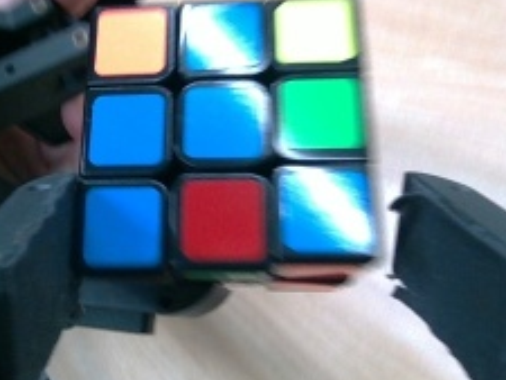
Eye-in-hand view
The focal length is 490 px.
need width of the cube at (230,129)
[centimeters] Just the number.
6.1

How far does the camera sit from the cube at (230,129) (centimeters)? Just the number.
11.0

